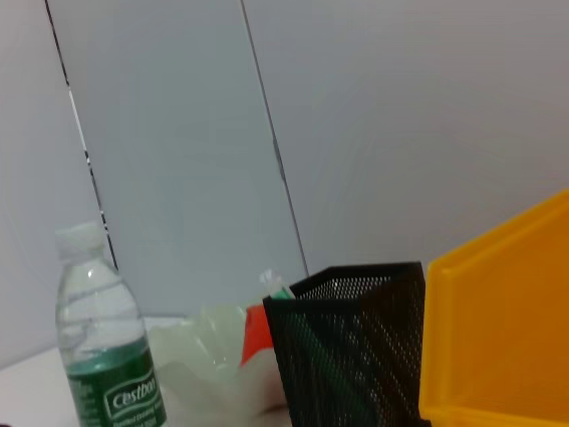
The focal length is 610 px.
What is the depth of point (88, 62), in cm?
90.7
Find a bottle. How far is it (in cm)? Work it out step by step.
Pixel: (108, 352)
Opposite edges: (59, 340), (143, 320)
Size in the image = √((143 − 59)² + (340 − 320)²) = 86 px
Physical size ≈ 5.7 cm
Depth = focal length × physical size ÷ size in the image = 610 × 5.7 ÷ 86 = 40.4 cm
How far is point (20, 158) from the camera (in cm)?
89.1
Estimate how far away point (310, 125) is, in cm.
63.7
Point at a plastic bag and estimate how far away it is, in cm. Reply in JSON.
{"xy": [199, 361], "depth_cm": 57.8}
